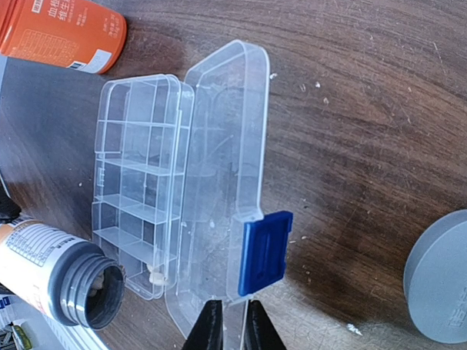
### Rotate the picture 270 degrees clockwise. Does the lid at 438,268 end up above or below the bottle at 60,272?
above

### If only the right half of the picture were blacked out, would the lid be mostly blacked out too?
yes

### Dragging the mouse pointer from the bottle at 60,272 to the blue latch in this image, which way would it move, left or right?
right

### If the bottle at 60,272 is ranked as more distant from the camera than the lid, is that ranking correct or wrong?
correct

